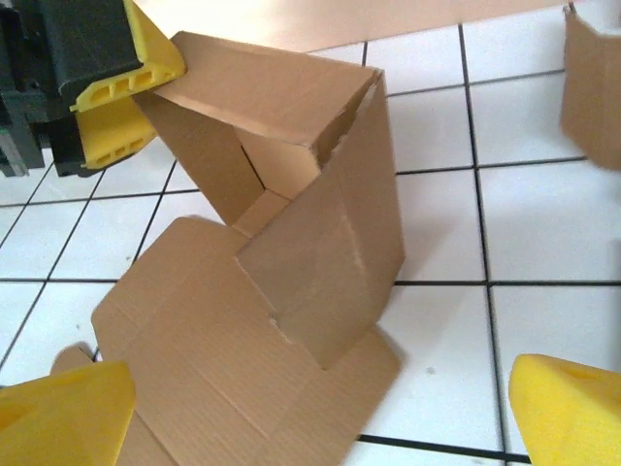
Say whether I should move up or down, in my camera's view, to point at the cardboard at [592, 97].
Up.
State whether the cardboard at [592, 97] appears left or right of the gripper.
Right.
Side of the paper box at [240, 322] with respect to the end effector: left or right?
Left.
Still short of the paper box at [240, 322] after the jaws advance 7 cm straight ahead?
Yes.
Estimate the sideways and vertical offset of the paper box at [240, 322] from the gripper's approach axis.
Left: 5.6 cm; down: 11.5 cm.
